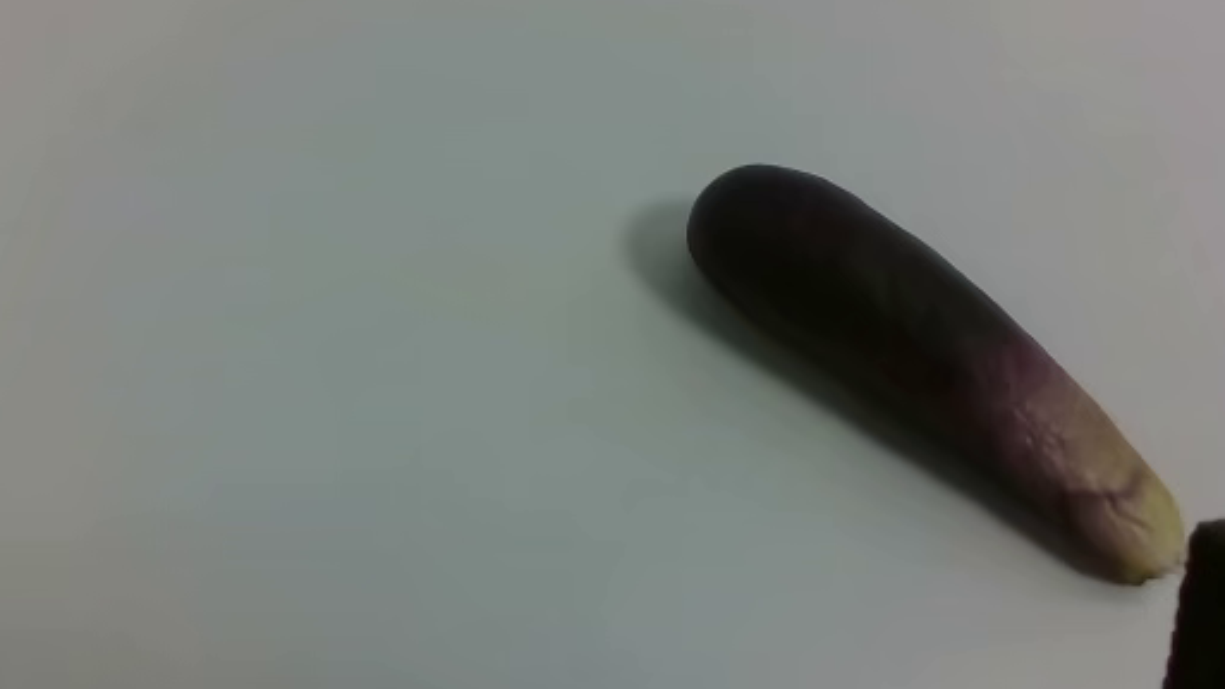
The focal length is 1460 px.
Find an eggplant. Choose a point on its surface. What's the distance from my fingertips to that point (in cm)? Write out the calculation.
Where the fingertips would meet: pixel (580, 648), depth ~ 12.0 cm
Eggplant: pixel (797, 252), depth ~ 39.3 cm
Ahead = object depth - fingertip depth = 39.3 - 12.0 = 27.3 cm
Right of the fingertips ~ 6.7 cm
Down from the fingertips ~ -4.3 cm
Total distance = sqrt(ahead**2 + right**2 + down**2) = sqrt(27.3**2 + 6.7**2 + (-4.3)**2) = 28.4 cm
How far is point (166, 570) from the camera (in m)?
0.378
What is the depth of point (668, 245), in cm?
43.4
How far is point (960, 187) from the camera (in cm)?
44.7
